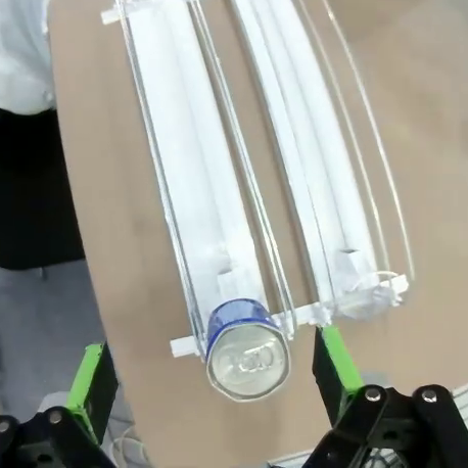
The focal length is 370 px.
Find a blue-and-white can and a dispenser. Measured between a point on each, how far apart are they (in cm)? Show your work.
Blue-and-white can: at (248, 359), depth ≈ 21.1 cm
Dispenser: at (207, 213), depth ≈ 34.9 cm
Offset in the image plane ≈ 9.5 cm
Depth offset = 34.9 − 21.1 = 13.8 cm
Total distance = √(offset in the image plane² + depth offset²) = √(9.5² + 13.8²) = 16.8 cm
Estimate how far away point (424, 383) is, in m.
0.339
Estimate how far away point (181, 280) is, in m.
0.352
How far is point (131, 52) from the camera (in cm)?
35.9
